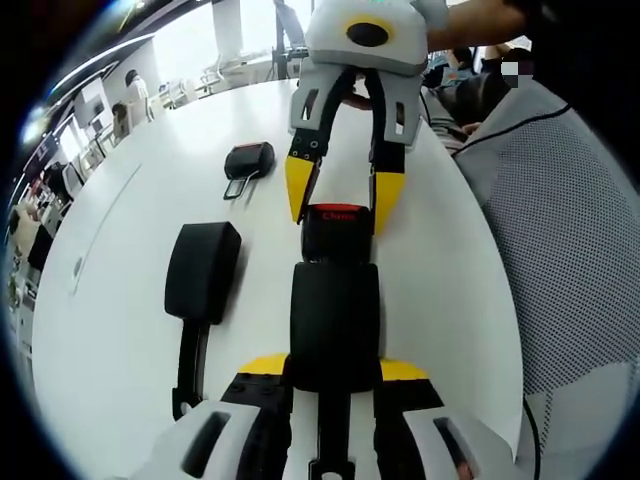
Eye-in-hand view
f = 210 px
camera to point (439,303) distance pls
0.142 metres
I'm trying to tell which is farther from the camera, point (275,139) or point (455,294).
point (275,139)
How far does point (259,354) lie from the point of view of this shot?
0.125 metres
What's the distance to point (314,430) from the camera position?
0.100 metres
Estimate the real-world distance between point (316,322) and point (275,139).
0.256 metres
Is point (342,88) less than 0.081 metres from the camera? Reply YES or NO.
NO
Let me know the depth of point (316,322).
0.106 metres
